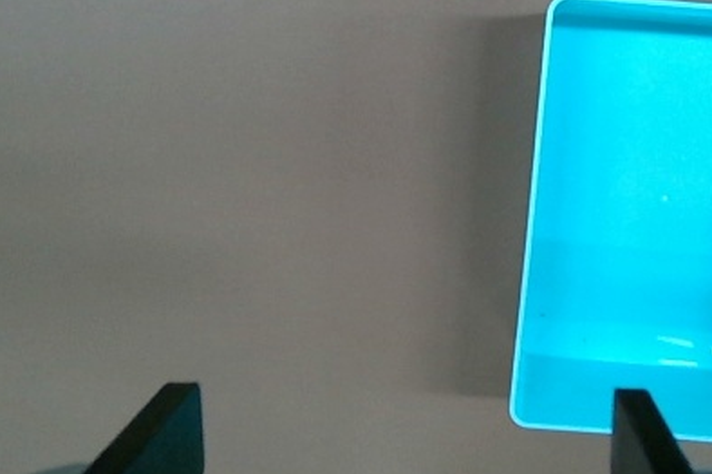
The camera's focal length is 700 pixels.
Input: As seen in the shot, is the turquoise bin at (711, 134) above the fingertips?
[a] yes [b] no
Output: [a]
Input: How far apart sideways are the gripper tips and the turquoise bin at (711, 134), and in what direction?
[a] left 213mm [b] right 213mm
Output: [b]
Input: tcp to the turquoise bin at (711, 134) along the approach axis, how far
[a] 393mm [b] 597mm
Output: [a]
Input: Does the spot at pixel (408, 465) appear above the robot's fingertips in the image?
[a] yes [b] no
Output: [b]
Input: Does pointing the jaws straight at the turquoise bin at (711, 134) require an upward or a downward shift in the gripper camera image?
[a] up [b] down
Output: [a]
